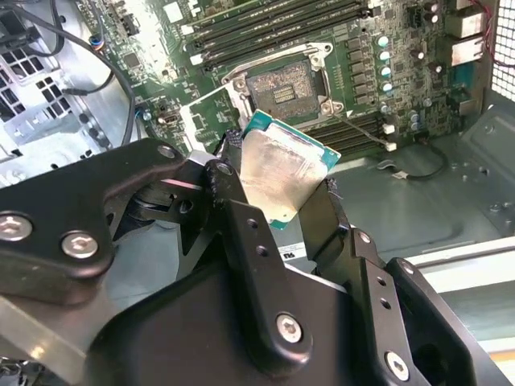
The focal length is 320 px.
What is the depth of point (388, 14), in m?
0.26
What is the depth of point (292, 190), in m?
0.15
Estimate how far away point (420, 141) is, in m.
0.32
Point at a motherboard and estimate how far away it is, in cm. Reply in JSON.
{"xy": [331, 67], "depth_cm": 28.5}
